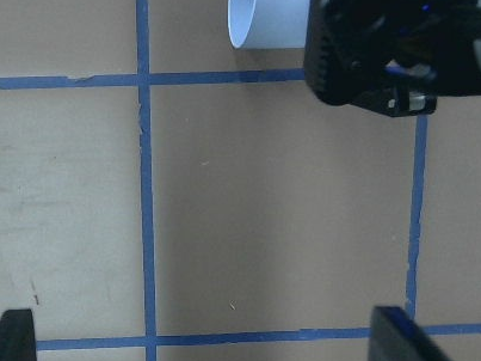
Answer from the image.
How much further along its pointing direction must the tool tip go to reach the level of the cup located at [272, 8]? 248 millimeters forward.
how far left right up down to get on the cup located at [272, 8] Just 58 millimeters to the right and 109 millimeters up.
